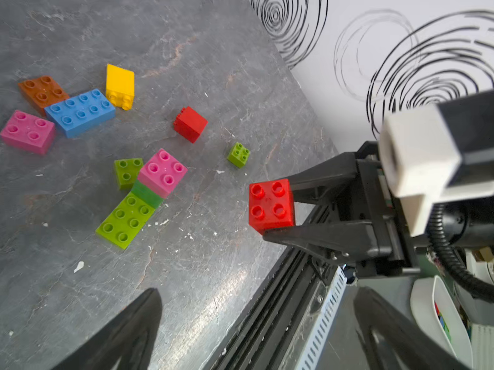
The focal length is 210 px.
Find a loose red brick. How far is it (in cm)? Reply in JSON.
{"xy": [190, 124], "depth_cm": 33.4}
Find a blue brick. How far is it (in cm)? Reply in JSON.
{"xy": [79, 112], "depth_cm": 25.7}
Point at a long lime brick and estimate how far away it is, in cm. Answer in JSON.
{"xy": [125, 221], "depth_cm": 21.9}
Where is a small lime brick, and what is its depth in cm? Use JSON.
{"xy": [126, 172], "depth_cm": 27.0}
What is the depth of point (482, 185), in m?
0.10
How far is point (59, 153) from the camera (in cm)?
25.0
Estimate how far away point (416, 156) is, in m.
0.09
